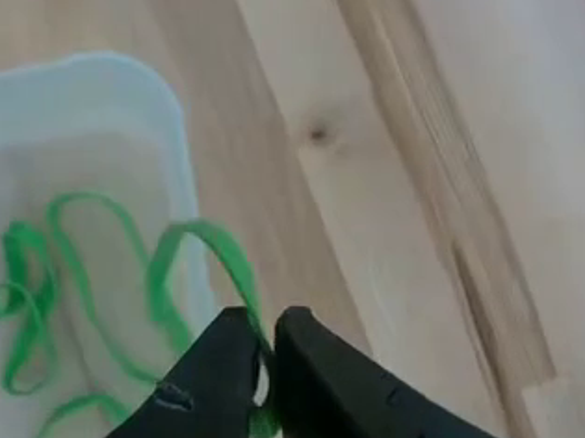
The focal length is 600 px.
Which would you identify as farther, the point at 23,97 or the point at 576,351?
the point at 576,351

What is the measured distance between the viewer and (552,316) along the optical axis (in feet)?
0.732

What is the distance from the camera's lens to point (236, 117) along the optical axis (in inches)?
8.13

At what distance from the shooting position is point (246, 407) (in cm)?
7.0

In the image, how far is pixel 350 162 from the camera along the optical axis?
212mm

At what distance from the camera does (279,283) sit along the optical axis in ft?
0.689

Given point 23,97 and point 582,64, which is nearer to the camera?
point 23,97

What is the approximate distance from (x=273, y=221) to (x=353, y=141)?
3.9 cm

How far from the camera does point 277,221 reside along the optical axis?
20.9cm

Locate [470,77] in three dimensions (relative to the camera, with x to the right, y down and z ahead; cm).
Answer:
(6.0, -4.8, 21.7)

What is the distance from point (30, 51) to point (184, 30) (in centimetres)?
5.3

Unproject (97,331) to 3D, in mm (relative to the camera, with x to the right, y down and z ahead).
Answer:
(-67, 38, 200)

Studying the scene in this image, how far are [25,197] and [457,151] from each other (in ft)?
0.488

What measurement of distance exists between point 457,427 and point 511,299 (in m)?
0.164

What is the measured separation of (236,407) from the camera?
0.225ft

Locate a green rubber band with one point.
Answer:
(199,268)

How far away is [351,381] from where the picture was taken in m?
0.077
